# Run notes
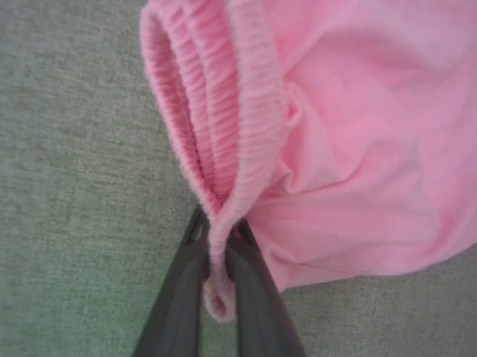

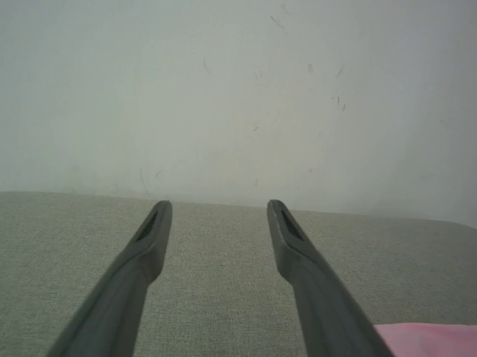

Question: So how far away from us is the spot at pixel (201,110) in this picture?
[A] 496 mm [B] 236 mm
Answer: [A] 496 mm

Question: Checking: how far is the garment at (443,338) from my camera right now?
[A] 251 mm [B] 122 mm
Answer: [A] 251 mm

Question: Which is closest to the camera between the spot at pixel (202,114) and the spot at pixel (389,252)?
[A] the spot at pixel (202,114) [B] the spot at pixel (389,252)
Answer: [B] the spot at pixel (389,252)

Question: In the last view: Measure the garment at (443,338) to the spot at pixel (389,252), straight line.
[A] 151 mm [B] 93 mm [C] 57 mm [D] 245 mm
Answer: [A] 151 mm

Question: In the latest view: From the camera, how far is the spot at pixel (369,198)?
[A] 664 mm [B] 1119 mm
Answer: [A] 664 mm

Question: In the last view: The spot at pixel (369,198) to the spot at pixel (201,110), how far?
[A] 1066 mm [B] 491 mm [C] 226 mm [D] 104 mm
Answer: [B] 491 mm

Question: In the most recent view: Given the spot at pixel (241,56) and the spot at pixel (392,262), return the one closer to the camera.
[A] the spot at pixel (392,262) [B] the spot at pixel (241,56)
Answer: [A] the spot at pixel (392,262)

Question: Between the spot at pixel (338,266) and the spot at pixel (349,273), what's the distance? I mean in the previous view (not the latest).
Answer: 10 mm

